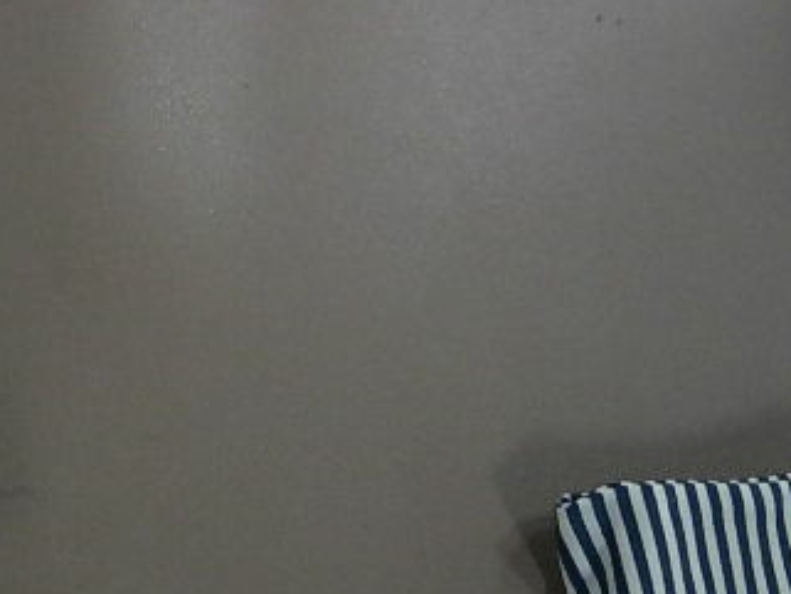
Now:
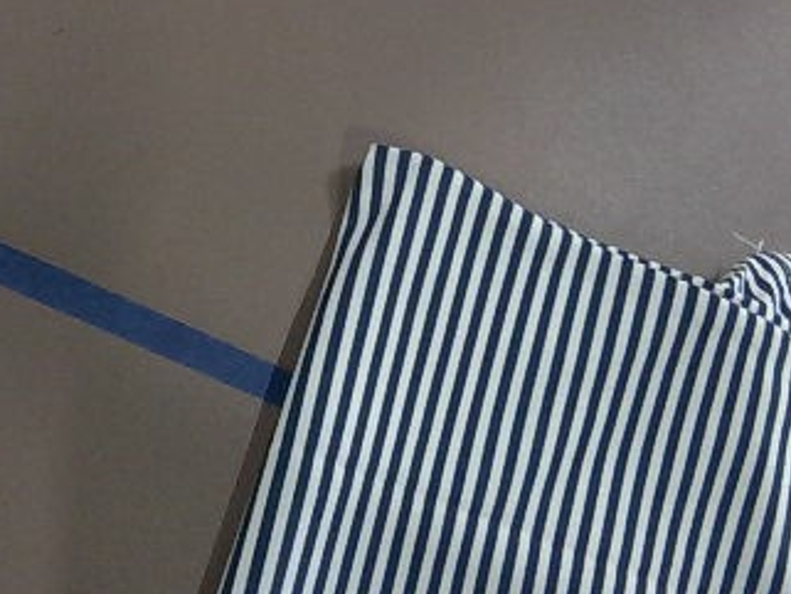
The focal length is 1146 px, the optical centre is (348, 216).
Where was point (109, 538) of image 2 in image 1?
out of view
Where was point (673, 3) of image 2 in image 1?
out of view
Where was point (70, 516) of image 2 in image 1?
out of view
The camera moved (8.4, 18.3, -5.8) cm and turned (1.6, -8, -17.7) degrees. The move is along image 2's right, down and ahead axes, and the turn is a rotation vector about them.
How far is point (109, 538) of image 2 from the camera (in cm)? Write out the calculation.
Same point in image 1: out of view, so can't triangulate
Depth ≈ 28.0 cm
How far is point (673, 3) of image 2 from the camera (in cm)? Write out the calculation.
Same point in image 1: out of view, so can't triangulate
Depth ≈ 38.2 cm
